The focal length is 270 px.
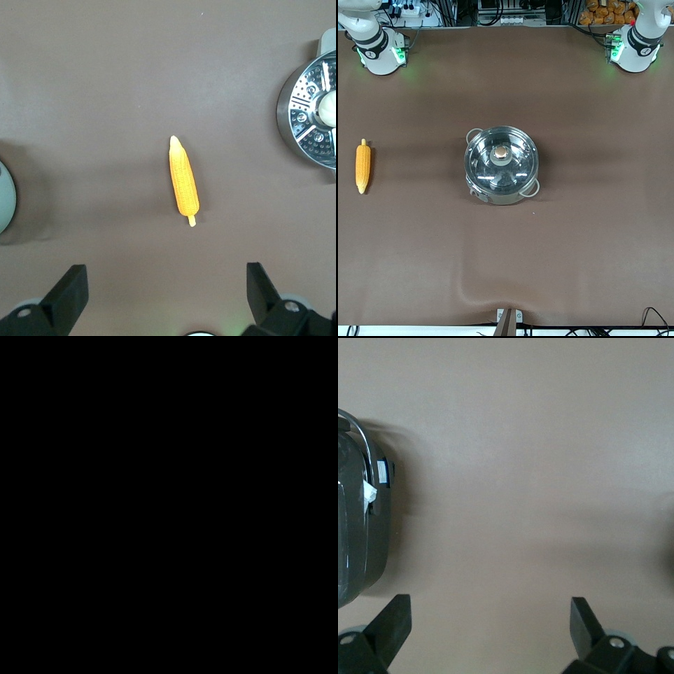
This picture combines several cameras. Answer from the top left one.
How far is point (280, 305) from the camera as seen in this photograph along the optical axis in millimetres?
103

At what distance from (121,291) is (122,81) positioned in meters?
0.505

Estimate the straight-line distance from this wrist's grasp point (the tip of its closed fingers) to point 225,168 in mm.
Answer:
469

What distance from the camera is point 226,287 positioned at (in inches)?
25.75

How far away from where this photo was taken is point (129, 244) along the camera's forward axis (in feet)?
2.154

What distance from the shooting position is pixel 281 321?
0.093 metres

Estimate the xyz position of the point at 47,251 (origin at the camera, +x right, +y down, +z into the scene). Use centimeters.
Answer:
(-29.5, 20.5, 68.1)

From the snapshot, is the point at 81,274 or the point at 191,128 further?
the point at 191,128

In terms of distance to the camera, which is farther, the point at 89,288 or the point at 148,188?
the point at 89,288

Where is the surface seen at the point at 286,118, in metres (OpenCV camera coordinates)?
(0.237, -0.099, 0.526)

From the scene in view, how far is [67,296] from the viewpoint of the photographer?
12.6cm

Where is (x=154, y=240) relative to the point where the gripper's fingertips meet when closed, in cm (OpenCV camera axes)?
(-3.2, 11.3, 48.7)

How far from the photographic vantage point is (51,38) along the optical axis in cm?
59.4

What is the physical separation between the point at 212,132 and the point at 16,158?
1.489ft

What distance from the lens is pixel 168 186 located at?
62.8 centimetres

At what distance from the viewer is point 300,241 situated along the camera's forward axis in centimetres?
62.1

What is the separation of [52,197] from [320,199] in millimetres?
627

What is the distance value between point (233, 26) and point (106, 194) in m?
0.462

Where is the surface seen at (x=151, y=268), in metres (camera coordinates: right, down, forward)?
(-0.041, 0.247, 0.663)

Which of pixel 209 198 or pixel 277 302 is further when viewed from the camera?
pixel 209 198

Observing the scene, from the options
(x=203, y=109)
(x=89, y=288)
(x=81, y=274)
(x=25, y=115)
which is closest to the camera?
(x=81, y=274)

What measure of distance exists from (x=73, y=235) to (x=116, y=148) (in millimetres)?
239

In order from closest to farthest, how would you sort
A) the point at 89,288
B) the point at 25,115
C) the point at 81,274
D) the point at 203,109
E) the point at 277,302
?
the point at 277,302
the point at 81,274
the point at 203,109
the point at 25,115
the point at 89,288

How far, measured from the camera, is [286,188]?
0.602 meters

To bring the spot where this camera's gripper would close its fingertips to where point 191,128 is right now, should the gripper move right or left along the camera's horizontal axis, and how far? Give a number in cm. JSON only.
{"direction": "right", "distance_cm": 5.3}

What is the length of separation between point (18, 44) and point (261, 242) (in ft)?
2.311

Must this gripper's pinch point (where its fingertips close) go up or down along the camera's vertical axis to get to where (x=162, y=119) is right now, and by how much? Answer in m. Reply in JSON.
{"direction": "up", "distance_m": 0.168}
